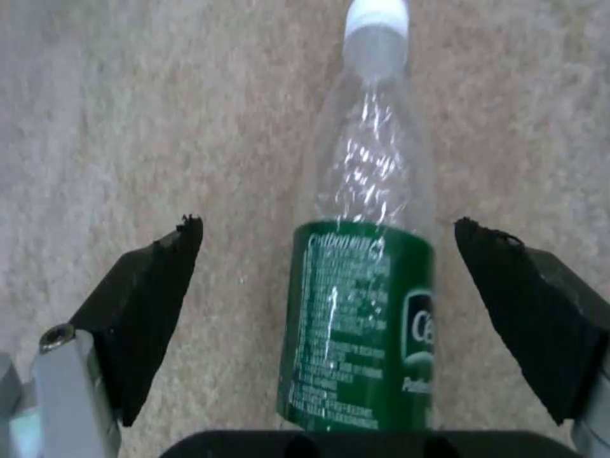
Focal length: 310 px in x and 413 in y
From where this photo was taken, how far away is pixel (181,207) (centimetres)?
18.0 centimetres

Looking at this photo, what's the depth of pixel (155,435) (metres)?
0.164 metres

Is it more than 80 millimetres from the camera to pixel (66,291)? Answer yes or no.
Yes

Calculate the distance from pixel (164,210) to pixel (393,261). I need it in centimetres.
13.9 centimetres

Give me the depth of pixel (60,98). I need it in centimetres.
20.7 centimetres

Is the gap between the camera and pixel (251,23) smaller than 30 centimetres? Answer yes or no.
Yes

